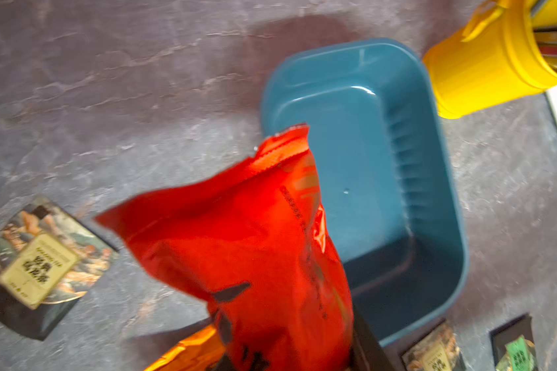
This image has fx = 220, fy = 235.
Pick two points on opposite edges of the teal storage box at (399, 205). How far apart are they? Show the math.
Physical span ~ 25.1 cm
Edge pixels: (317, 49), (451, 304)
Span in pixels = sqrt((451 - 317)**2 + (304 - 49)**2) = 288 px
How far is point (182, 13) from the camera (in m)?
0.215
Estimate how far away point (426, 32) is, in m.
0.284
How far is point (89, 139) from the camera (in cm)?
19.7
